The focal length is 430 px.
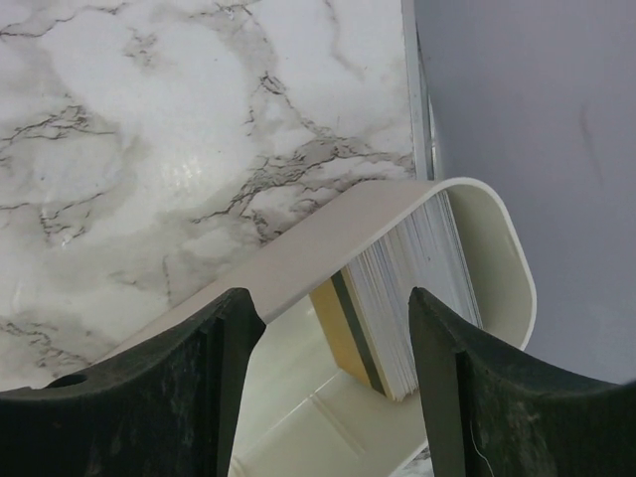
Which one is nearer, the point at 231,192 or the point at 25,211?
the point at 25,211

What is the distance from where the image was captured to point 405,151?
0.26 meters

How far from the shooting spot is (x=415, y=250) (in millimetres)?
199

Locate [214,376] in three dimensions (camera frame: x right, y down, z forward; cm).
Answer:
(-2.5, 3.3, 10.6)

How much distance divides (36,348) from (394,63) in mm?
233

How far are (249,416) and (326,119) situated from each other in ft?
0.56

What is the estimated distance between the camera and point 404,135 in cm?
25.9

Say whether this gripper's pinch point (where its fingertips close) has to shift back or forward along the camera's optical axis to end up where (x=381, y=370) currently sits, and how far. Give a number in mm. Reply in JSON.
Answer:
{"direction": "forward", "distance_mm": 63}

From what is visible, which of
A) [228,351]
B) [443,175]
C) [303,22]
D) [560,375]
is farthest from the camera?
[443,175]

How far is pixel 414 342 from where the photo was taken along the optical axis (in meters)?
0.13

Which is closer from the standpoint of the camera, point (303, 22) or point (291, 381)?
point (303, 22)

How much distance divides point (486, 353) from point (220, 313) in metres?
0.07

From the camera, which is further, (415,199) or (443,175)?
(443,175)

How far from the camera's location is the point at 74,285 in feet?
0.66

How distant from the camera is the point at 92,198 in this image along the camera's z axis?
198 millimetres

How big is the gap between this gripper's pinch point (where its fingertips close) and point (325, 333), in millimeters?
106

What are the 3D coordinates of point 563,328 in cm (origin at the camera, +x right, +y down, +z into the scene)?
(15.0, 5.5, 25.2)

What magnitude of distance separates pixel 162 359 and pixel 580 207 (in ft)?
0.74

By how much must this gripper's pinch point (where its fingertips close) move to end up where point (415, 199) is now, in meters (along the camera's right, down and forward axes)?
(0.038, -0.036, 0.032)

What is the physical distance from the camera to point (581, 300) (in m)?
0.24

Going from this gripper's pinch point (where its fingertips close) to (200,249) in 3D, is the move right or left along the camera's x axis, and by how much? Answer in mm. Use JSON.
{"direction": "left", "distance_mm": 63}

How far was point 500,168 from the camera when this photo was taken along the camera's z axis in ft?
0.86

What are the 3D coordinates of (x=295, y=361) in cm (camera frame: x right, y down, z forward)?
(-1.2, 7.0, 24.6)

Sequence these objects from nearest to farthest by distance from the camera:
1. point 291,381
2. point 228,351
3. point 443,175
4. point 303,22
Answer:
point 228,351 → point 303,22 → point 291,381 → point 443,175

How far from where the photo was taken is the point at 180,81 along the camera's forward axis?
20.6 centimetres

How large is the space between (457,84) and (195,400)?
0.24m

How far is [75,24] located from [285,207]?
0.12 meters
